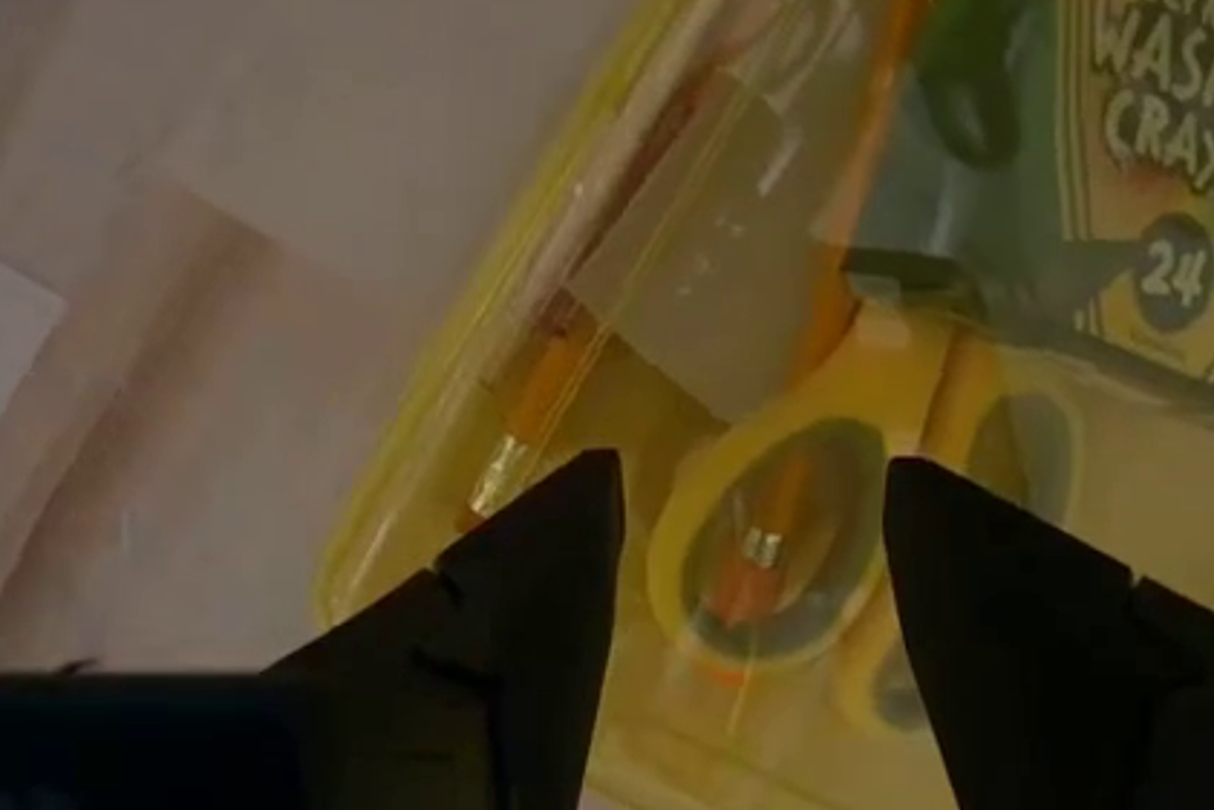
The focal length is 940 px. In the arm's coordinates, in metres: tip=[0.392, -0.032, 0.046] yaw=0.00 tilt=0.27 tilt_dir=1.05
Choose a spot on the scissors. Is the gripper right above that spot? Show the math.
Scissors: at (805, 497)
Where the gripper would land: (694, 418)
Offset right in the picture ≈ 0.020 m
Offset up in the picture ≈ -0.014 m
Picture right, in the arm's axes = (cos(yaw), sin(yaw)) = (cos(0.00), sin(0.00)) = (1.000, 0.000)
Picture up, in the arm's axes = (-sin(yaw), cos(yaw)) = (0.000, 1.000)
Move = offset right × picture right + offset up × picture up = 0.020 × (1.000, 0.000) + (-0.014) × (0.000, 1.000) = (0.020, -0.014) m
New position = tip + move = (0.392, -0.032) + (0.020, -0.014) = (0.412, -0.046) m
Distance to move = √(0.020² + (-0.014)²) = 0.024 m
Lined up (within 0.02 m)? 0.024 ≥ 0.02, so no
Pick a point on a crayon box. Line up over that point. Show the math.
Crayon box: at (1195, 136)
Where the gripper would land: (694, 418)
Offset right in the picture ≈ 0.069 m
Offset up in the picture ≈ 0.047 m
Picture right, in the arm's axes = (cos(yaw), sin(yaw)) = (cos(0.00), sin(0.00)) = (1.000, 0.000)
Picture up, in the arm's axes = (-sin(yaw), cos(yaw)) = (0.000, 1.000)
Move = offset right × picture right + offset up × picture up = 0.069 × (1.000, 0.000) + 0.047 × (0.000, 1.000) = (0.069, 0.047) m
New position = tip + move = (0.392, -0.032) + (0.069, 0.047) = (0.461, 0.015) m
Distance to move = √(0.069² + 0.047²) = 0.083 m
Lined up before the move (within 0.02 m)? 0.083 ≥ 0.02, so no
